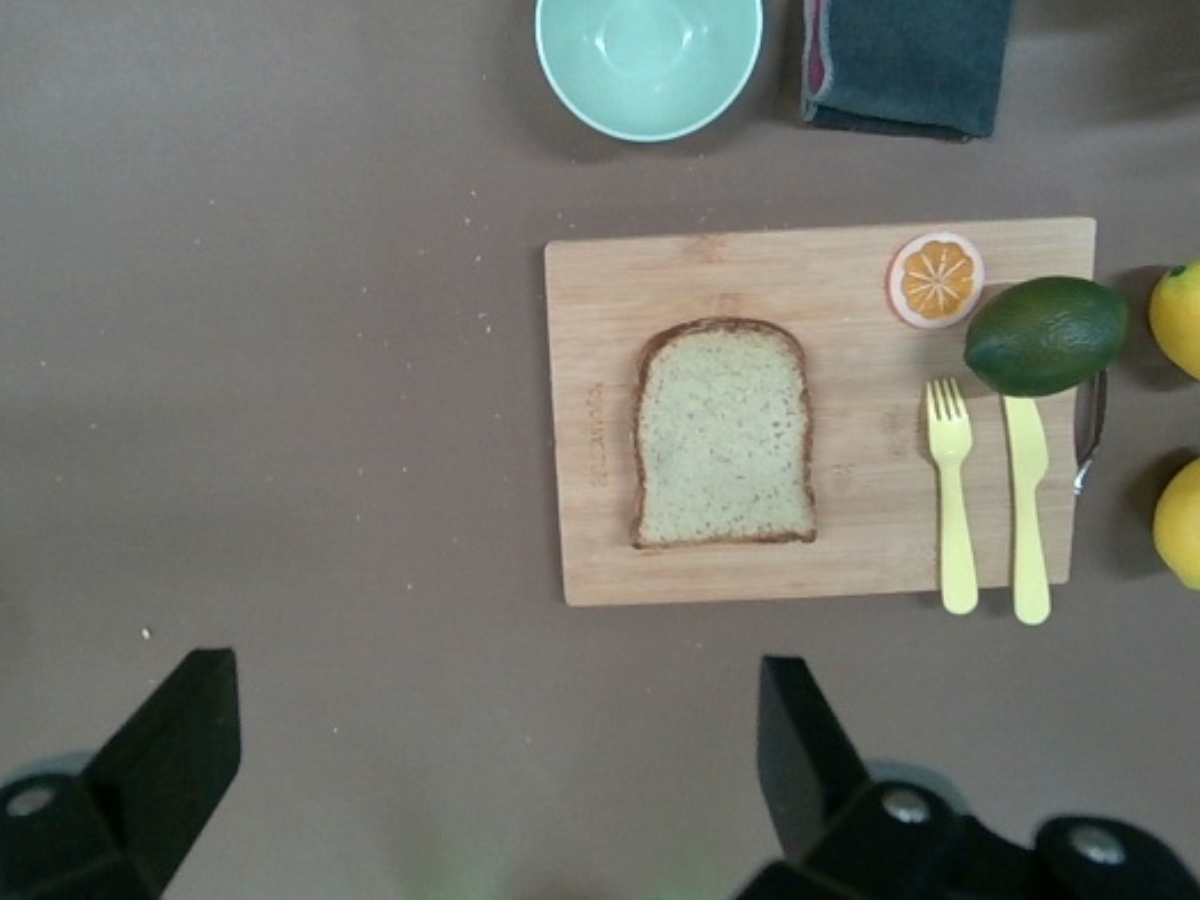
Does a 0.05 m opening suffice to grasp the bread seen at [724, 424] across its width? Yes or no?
No
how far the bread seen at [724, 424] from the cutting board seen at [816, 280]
0.104 m
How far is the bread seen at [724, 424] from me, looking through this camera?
0.551 m
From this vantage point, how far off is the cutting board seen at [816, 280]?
0.532 m
